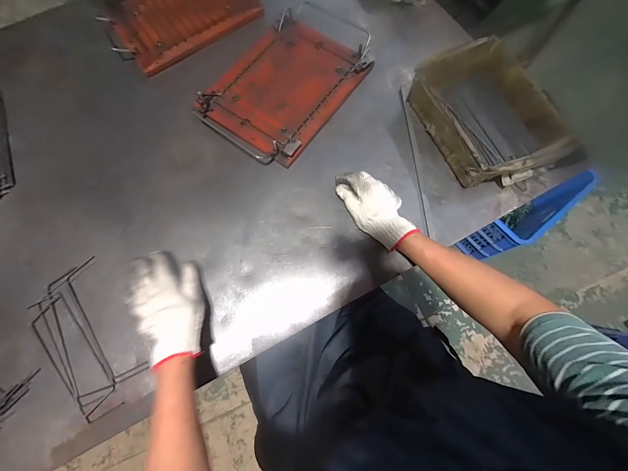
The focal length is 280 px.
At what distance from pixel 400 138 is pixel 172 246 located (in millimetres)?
470

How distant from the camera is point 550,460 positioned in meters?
0.21

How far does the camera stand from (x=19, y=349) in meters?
0.46

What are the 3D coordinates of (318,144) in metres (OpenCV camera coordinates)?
(0.009, -0.176, 0.543)

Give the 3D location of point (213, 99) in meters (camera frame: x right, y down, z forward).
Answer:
(-0.203, -0.276, 0.571)

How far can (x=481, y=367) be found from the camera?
1.03 meters

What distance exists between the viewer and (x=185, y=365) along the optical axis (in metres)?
0.37

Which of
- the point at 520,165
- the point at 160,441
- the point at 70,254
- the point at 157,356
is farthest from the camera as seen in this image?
the point at 70,254

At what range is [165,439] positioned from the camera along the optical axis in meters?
0.32

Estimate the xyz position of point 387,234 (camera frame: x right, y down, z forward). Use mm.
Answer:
(118, -2, 452)

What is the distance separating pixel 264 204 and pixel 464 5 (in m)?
1.93

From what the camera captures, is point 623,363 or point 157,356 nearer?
point 623,363

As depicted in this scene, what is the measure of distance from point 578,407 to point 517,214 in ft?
3.75

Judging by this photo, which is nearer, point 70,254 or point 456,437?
point 456,437

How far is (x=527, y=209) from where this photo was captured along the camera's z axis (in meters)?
1.16

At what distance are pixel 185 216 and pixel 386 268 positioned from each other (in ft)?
1.23

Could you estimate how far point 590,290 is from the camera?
109.7 centimetres

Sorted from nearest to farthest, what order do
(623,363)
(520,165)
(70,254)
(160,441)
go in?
(623,363)
(160,441)
(520,165)
(70,254)

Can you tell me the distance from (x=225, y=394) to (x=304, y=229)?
2.953ft

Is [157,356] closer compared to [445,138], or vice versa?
[157,356]

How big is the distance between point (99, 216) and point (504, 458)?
65.6 centimetres

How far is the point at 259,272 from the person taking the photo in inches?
19.18

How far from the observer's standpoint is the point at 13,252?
50.5 centimetres
